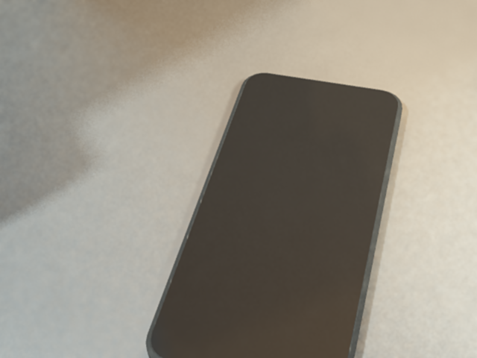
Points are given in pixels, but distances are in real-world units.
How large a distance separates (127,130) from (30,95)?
53 millimetres

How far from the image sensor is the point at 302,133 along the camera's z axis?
330mm

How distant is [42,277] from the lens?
11.84 inches

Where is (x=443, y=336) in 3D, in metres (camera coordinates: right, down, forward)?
(0.072, 0.055, 0.277)

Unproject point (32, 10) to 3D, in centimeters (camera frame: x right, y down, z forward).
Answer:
(-10.5, -8.6, 40.4)

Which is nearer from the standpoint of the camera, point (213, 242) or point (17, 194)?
point (213, 242)

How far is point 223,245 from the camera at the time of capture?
296 mm

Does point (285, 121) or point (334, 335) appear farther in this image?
point (285, 121)

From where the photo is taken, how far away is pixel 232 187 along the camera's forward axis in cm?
31.4

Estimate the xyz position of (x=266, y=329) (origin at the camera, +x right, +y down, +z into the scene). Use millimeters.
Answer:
(10, 52, 273)

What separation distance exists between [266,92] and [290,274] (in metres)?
0.09

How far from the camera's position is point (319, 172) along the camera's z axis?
31.6 centimetres

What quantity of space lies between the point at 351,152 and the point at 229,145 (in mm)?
50

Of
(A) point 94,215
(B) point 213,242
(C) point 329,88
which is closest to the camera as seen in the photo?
(B) point 213,242

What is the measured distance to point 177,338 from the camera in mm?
273

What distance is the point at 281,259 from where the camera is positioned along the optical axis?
29.1 centimetres

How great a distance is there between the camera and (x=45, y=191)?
0.33m

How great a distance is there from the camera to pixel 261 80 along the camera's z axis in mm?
351

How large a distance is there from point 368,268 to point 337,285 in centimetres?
1.4

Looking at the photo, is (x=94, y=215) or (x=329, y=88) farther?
(x=329, y=88)

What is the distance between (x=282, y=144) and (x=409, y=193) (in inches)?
2.16

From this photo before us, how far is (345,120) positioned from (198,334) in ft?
0.38

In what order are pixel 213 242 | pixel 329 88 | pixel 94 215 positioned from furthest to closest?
pixel 329 88
pixel 94 215
pixel 213 242
